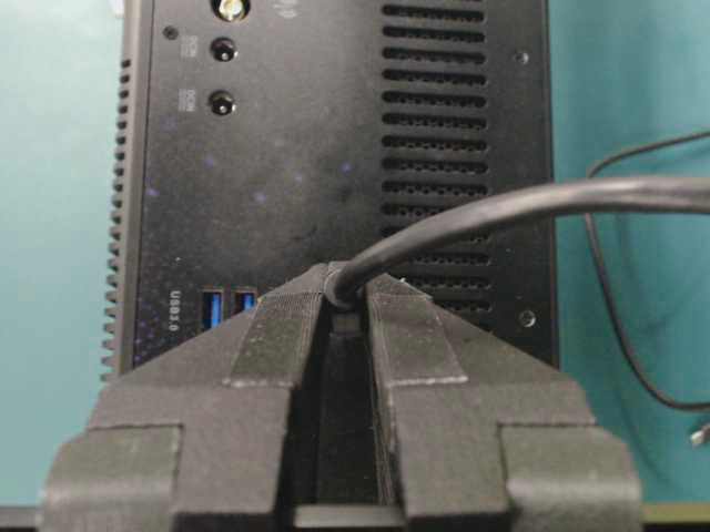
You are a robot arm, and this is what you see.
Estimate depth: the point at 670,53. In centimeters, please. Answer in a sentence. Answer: From the viewpoint of this photo, the point at 670,53 is 35.7 centimeters away.
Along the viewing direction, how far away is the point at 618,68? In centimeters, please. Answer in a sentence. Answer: In this image, the depth of the point at 618,68 is roughly 35.2 centimeters.
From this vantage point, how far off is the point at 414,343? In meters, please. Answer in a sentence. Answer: Seen from the camera, the point at 414,343 lies at a depth of 0.108 meters.
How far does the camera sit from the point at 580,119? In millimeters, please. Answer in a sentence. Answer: Looking through the camera, the point at 580,119 is about 348 millimeters away.
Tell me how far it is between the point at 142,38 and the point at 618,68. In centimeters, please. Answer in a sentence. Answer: The segment joining the point at 142,38 and the point at 618,68 has a length of 25.5 centimeters.
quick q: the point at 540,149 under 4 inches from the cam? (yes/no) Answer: No
